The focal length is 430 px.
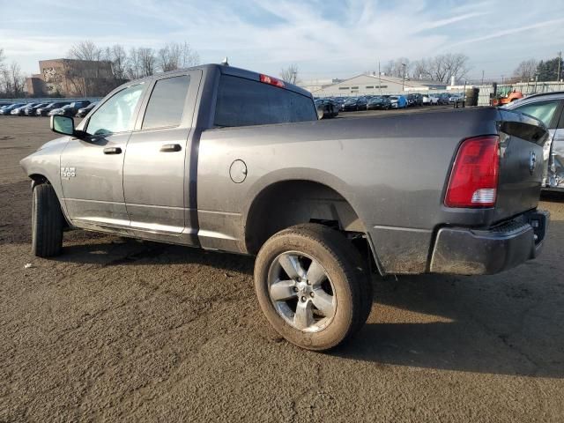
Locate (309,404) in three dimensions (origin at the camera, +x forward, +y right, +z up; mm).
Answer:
(2326, 150, -1037)

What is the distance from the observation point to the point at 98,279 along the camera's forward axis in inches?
162

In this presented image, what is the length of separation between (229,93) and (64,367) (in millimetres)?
2394

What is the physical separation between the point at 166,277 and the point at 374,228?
2379 mm

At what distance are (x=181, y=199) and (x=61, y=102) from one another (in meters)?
67.6

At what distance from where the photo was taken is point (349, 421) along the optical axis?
2197mm

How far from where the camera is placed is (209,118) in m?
3.48

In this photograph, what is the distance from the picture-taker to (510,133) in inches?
97.8

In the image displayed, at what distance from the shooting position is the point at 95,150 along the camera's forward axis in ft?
13.6

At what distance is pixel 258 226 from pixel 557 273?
297 centimetres

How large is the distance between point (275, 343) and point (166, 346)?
2.42 ft

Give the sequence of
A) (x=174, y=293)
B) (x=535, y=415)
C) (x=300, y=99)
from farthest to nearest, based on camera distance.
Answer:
(x=300, y=99) → (x=174, y=293) → (x=535, y=415)

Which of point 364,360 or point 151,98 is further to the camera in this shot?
point 151,98

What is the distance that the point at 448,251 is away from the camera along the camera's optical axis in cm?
235

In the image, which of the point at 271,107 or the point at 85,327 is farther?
the point at 271,107

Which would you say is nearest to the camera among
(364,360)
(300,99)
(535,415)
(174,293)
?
(535,415)

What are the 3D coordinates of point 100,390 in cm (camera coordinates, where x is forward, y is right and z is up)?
(246, -103, -102)

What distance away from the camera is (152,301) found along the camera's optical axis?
3.61m

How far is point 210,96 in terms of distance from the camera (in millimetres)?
3514

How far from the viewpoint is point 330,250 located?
261cm

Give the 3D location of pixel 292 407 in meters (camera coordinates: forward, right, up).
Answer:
(2.30, 0.05, -1.05)

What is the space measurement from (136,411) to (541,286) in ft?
11.4
